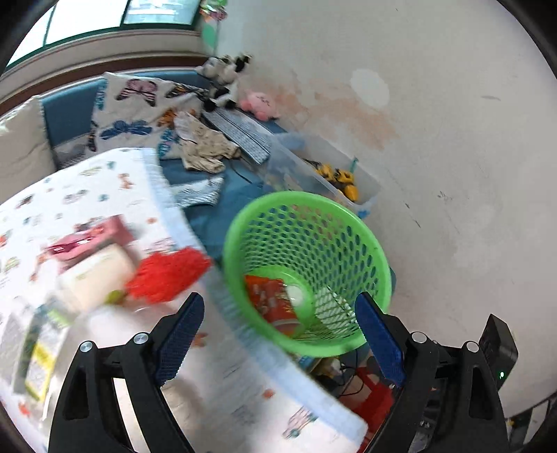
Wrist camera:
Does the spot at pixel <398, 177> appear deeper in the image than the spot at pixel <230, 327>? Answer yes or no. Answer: Yes.
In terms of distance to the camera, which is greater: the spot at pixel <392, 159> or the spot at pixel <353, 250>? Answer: The spot at pixel <392, 159>.
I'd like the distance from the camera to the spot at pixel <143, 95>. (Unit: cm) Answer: Approx. 68.2cm.
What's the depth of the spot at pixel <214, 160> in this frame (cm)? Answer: Approx. 88.5cm.
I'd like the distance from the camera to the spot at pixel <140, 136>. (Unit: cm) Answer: Approx. 74.1cm.
